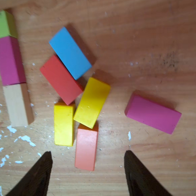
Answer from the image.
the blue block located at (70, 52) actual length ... 6.0 cm.
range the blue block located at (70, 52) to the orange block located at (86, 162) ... 14.9 cm.
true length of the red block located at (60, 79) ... 6.0 cm.
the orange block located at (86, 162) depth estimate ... 16.8 cm.
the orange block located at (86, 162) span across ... 3.0 cm.
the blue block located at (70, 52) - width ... 2.9 cm.
